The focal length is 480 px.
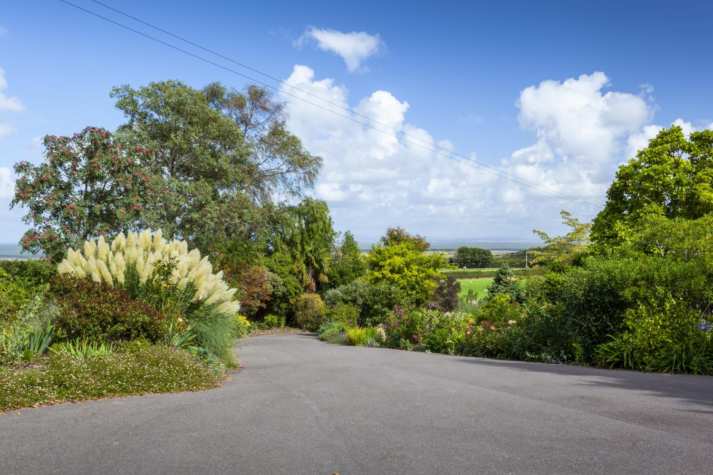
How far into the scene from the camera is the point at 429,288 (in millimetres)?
23984

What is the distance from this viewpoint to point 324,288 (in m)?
32.2

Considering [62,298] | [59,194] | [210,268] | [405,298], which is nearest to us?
[62,298]

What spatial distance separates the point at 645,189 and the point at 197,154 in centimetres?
1879

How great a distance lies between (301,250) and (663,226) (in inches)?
922

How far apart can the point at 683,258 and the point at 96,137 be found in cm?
1654

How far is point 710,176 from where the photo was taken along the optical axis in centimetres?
1747

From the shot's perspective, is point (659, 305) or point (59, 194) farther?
point (59, 194)

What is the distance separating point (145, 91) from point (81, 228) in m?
9.35

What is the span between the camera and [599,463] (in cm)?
360

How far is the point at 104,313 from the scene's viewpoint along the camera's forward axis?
282 inches

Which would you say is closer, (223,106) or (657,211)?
(657,211)

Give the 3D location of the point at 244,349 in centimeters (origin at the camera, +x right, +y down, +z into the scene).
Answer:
(-337, 337, 1441)

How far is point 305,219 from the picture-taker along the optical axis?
3212cm

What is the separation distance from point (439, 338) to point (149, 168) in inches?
589

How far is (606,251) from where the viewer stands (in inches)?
586

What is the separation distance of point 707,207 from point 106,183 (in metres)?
20.6

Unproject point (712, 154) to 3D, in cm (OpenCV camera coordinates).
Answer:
(1357, -318, 1823)

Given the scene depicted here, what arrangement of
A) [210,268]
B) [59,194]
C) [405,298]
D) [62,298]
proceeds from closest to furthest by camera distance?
[62,298] → [210,268] → [59,194] → [405,298]

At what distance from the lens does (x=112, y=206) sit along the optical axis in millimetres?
15477

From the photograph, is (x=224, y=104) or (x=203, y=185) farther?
(x=224, y=104)

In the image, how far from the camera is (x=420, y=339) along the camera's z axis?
14.2 metres

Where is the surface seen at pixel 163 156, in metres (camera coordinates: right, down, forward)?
(-9.14, -3.86, 22.61)
